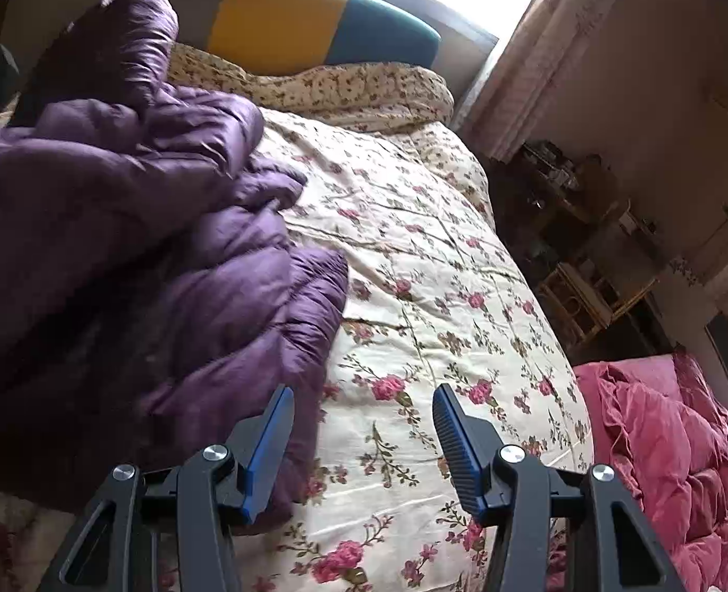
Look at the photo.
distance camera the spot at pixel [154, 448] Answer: About 4 in.
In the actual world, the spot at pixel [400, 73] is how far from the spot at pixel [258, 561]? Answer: About 47 in.
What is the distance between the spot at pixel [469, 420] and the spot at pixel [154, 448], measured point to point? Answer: About 5 in.
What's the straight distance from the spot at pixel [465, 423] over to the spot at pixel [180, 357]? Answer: About 4 in.
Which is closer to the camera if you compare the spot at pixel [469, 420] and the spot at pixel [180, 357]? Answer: The spot at pixel [469, 420].
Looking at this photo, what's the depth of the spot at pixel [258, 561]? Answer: About 4 in.
